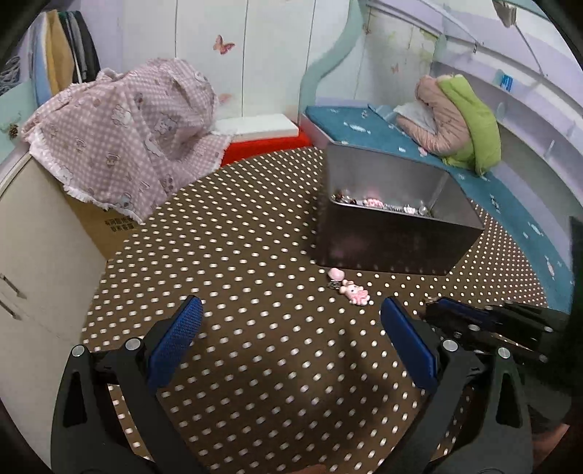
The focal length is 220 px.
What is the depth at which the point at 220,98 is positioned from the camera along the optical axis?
44.34 inches

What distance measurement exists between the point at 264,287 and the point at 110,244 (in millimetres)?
996

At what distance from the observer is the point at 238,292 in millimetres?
164

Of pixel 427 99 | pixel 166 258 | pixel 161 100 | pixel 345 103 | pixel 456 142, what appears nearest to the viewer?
pixel 166 258

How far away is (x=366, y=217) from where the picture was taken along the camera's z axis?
14.1 cm

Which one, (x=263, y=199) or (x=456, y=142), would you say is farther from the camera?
(x=456, y=142)

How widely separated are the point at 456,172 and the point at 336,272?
48.81 inches

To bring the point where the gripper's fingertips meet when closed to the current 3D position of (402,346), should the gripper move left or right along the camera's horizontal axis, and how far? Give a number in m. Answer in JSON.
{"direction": "right", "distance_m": 0.050}

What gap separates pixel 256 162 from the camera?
28.9cm

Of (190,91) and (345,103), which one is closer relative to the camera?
(190,91)

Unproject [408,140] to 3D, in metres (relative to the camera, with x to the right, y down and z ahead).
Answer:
(0.707, -0.573, 1.138)

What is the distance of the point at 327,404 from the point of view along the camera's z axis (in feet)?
0.367

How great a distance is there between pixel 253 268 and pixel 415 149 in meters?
1.263

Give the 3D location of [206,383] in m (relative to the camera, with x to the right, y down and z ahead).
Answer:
(-0.055, 0.097, 0.115)

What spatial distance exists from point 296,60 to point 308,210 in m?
1.338

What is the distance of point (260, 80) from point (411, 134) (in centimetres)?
97.8

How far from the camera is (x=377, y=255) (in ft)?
0.556

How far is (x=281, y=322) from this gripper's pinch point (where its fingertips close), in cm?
3.5

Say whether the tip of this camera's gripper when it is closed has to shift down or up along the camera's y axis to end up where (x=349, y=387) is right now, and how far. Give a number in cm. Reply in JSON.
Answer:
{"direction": "down", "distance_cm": 6.7}

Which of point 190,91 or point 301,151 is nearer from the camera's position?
point 301,151

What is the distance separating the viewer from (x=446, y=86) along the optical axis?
33.10 inches

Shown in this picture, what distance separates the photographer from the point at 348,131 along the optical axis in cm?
108.2

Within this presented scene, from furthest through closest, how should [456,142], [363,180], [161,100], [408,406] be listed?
[456,142] → [161,100] → [363,180] → [408,406]

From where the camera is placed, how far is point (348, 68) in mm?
1167

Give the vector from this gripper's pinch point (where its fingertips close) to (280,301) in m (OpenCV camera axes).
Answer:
(-0.008, 0.015, 0.031)

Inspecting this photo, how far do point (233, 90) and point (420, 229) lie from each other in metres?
1.375

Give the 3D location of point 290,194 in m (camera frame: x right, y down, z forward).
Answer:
(-0.001, -0.045, 0.248)
